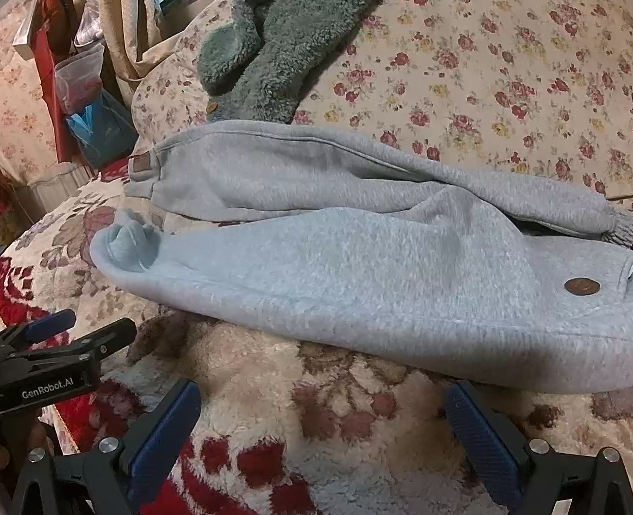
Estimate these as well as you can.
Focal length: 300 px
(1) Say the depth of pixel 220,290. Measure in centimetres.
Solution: 20.0cm or so.
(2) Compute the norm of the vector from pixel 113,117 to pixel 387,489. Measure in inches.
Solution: approx 46.2in
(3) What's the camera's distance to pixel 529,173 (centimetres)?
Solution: It's about 32.6cm away.
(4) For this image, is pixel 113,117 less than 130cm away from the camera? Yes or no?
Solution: yes
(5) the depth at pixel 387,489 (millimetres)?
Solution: Around 122mm.
